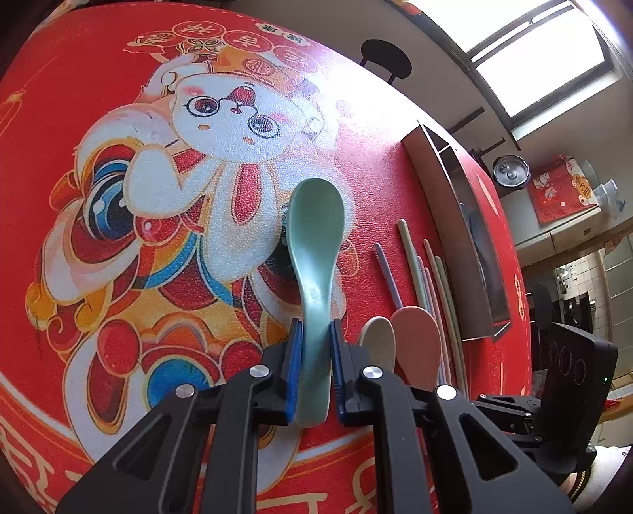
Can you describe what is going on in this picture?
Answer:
A dark gripper holds a pale green spoon over a red surface printed with a colourful cartoon rabbit. Beside it are more spoons, several chopsticks and an open rectangular box. A bright window and part of a kitchen can be seen on the right.
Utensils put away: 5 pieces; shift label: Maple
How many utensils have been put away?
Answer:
5 pieces
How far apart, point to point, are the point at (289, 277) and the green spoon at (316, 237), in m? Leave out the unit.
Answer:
0.029
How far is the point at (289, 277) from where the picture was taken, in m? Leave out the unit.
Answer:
0.143
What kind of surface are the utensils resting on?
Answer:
They are on a red tabletop or table cover with a colourful cartoon print.
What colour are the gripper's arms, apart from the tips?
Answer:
Dark grey or black
